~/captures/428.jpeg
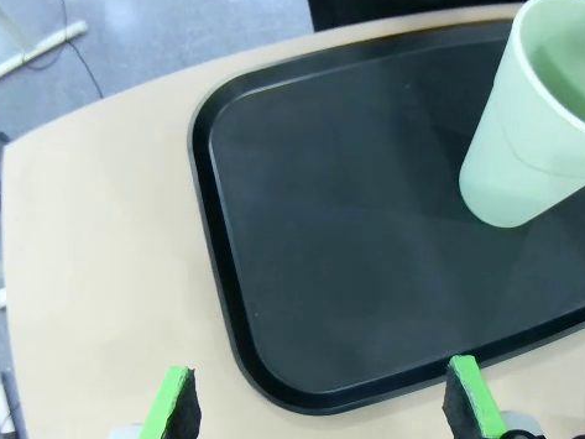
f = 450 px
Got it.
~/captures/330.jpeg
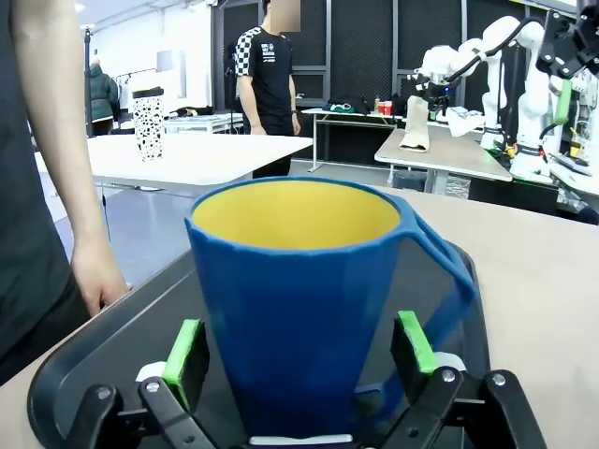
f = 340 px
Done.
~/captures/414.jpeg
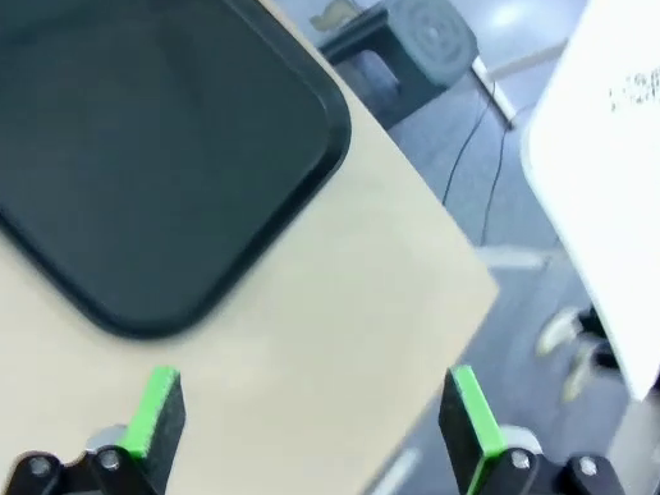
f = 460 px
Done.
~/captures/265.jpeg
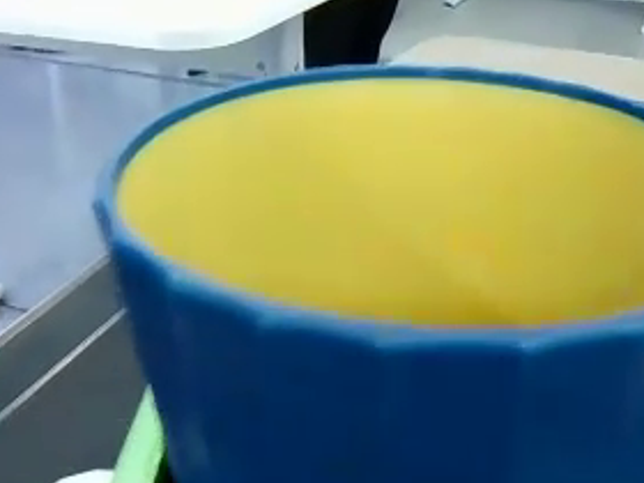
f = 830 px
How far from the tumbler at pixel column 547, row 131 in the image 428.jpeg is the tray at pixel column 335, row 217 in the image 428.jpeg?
The distance is about 6.7 inches.
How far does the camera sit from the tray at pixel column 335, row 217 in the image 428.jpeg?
Its depth is about 12.4 inches.
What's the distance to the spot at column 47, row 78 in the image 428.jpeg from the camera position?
Close to 59.9 inches.
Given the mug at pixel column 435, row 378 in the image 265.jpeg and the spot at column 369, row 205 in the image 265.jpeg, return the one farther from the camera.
The spot at column 369, row 205 in the image 265.jpeg is further away.
